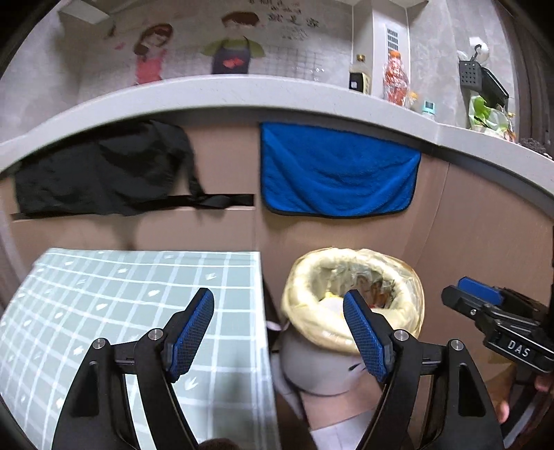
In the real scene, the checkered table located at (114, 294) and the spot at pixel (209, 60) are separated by 91.5 cm, point to point.
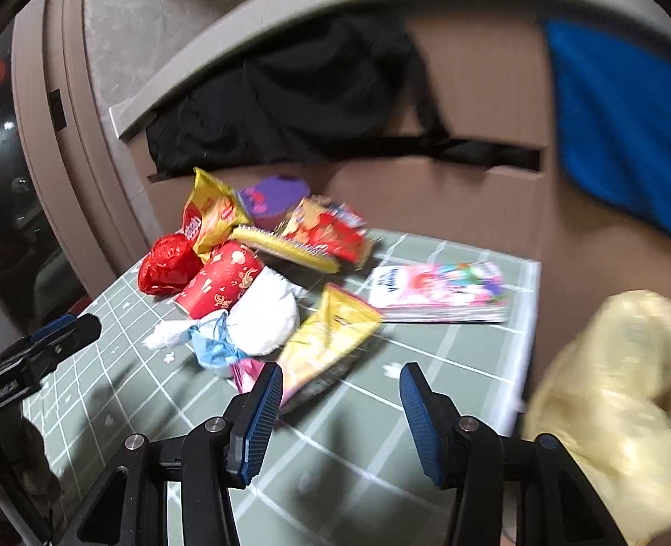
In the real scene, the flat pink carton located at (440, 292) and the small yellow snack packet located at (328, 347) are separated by 9.8 cm, point to point.
